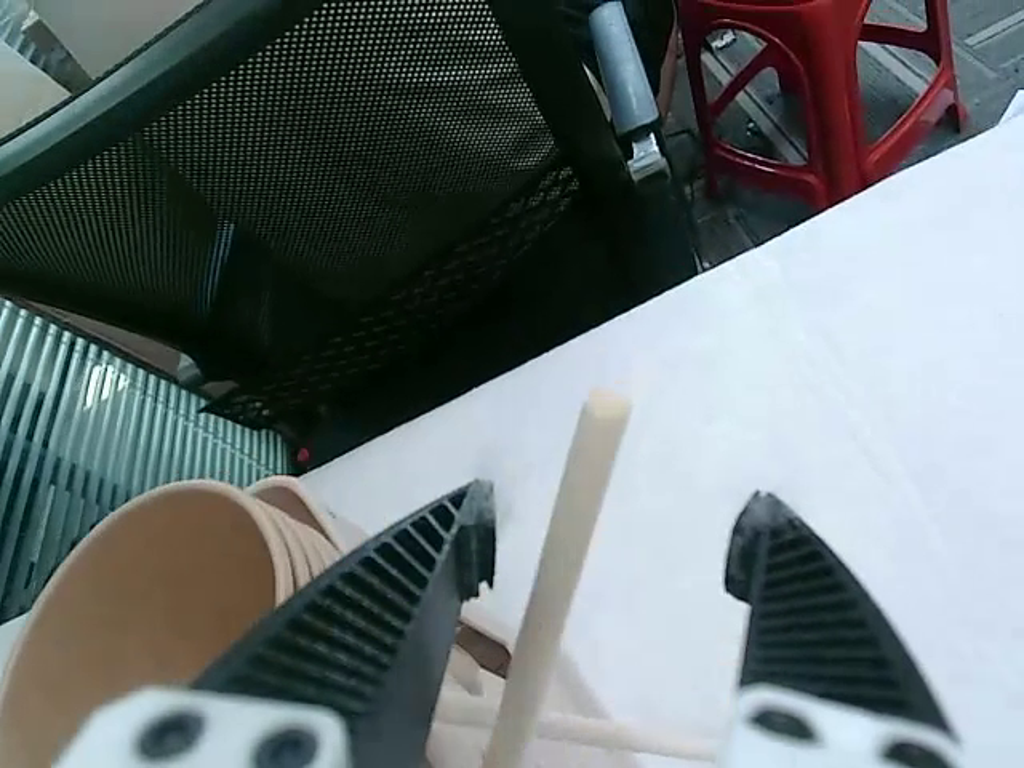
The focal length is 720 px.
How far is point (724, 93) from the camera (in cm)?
104.0
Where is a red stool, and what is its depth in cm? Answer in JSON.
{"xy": [815, 79], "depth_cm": 79.5}
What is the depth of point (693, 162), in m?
1.15
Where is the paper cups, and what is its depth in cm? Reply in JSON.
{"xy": [144, 616], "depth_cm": 18.1}
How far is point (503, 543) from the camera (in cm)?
33.2
